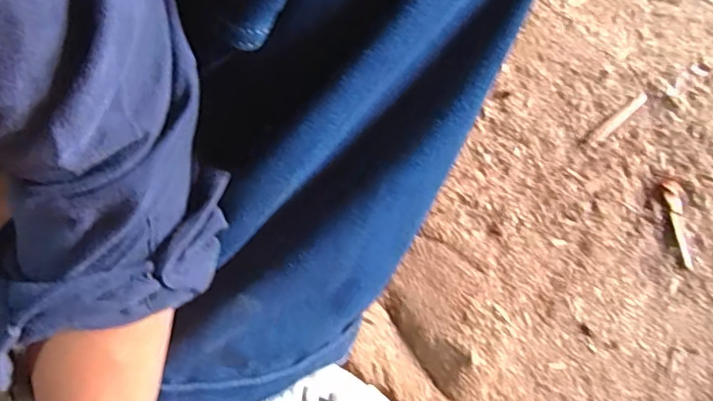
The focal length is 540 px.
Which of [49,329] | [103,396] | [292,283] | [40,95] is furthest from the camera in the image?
[292,283]

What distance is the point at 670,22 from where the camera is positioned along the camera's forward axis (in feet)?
2.144

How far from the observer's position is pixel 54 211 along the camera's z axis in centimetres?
20.3

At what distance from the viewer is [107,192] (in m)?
0.204

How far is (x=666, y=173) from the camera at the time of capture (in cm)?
58.3

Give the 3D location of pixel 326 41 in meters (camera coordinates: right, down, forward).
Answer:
(-0.013, -0.066, 0.224)

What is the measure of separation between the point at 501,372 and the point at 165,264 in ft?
1.213

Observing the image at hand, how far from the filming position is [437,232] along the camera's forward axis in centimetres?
53.6

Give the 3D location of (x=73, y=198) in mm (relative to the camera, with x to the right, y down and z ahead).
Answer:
(-105, -1, 203)

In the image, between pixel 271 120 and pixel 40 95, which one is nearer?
pixel 40 95

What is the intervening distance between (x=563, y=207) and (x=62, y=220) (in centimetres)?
48.5

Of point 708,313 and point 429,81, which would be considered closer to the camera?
point 429,81

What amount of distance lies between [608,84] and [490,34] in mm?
433

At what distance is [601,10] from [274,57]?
0.567 m

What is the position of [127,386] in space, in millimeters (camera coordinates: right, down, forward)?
(-108, 88, 258)

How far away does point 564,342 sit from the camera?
519 millimetres

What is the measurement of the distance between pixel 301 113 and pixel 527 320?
37.6cm

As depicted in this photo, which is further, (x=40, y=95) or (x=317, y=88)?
(x=317, y=88)

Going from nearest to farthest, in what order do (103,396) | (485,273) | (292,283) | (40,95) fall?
(40,95) → (103,396) → (292,283) → (485,273)

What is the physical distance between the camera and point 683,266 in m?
0.552

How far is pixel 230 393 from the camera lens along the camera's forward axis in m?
0.329

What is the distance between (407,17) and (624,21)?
0.550 metres

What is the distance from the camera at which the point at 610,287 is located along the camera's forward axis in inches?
21.42
